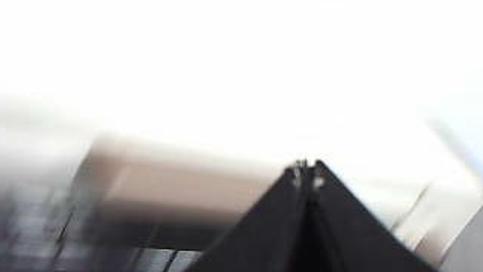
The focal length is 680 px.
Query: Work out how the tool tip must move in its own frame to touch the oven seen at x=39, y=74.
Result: 10.2 cm to the left, 3.0 cm down, 13.4 cm forward
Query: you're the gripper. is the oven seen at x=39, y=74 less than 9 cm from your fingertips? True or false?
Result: False
